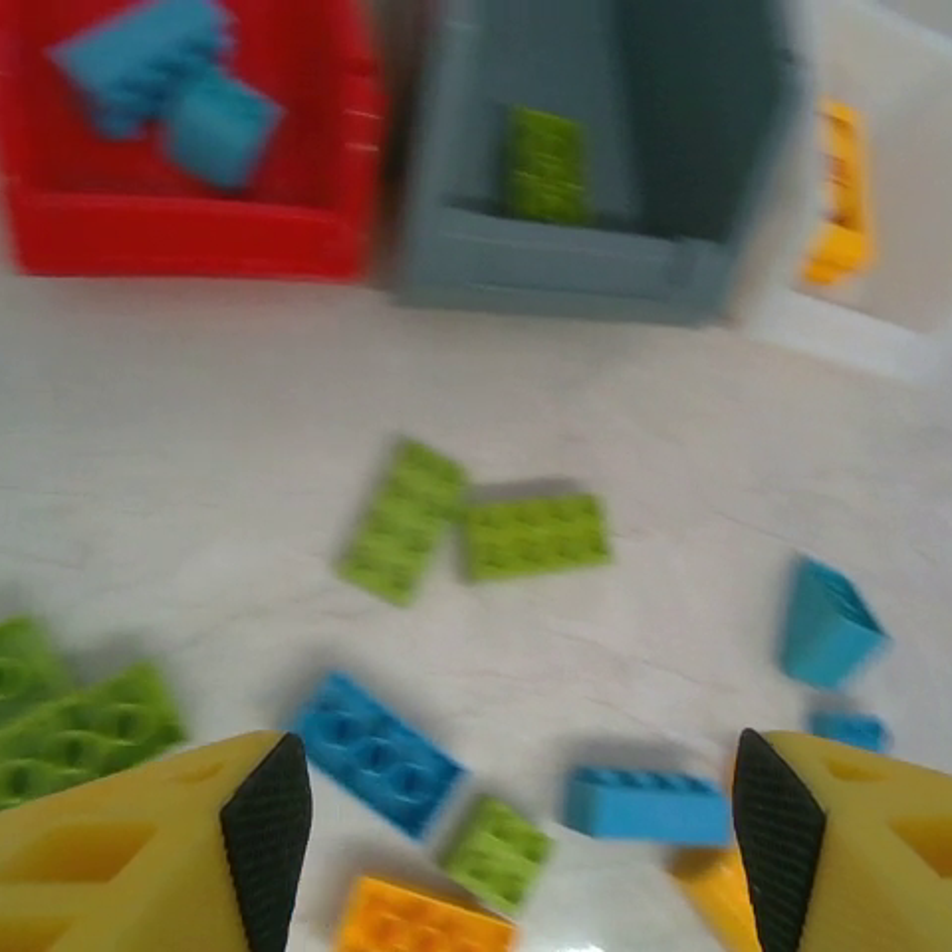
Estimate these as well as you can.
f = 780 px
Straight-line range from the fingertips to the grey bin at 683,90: 0.36 m.
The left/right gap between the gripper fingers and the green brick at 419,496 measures 0.04 m left.
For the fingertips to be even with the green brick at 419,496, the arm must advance 0.22 m.
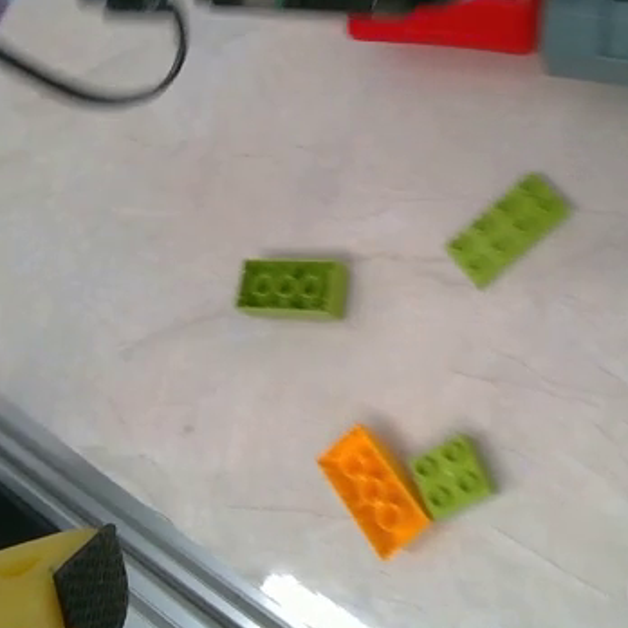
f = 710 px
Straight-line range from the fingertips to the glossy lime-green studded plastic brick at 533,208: 0.31 m.
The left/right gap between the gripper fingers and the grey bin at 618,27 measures 0.12 m right.
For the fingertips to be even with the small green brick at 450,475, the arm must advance 0.21 m.
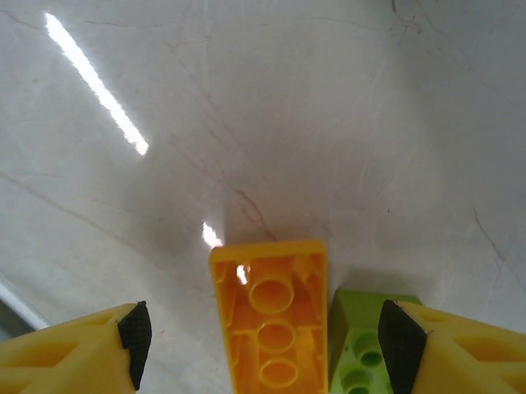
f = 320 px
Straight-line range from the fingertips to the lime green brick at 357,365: 0.04 m.
